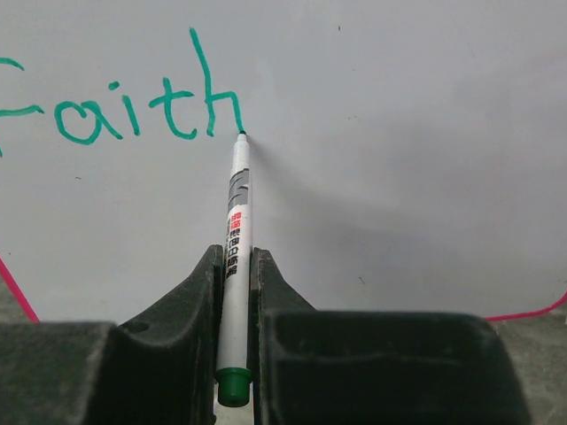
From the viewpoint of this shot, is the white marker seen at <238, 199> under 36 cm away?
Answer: yes
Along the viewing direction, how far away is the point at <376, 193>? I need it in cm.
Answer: 23.6 cm
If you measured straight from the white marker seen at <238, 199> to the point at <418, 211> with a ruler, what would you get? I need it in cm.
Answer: 14.2 cm
